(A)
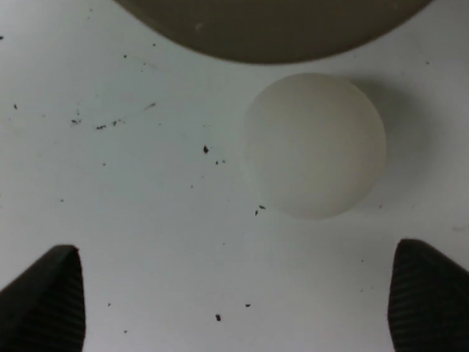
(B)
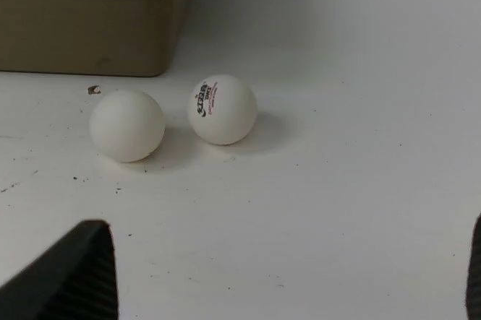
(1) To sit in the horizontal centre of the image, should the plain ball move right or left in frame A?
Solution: left
